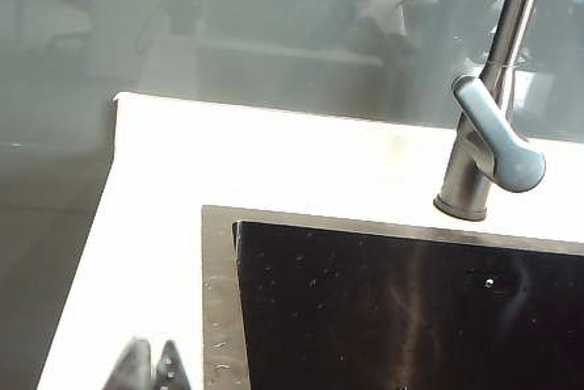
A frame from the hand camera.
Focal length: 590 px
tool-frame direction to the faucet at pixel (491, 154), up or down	down
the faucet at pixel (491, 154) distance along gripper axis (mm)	342
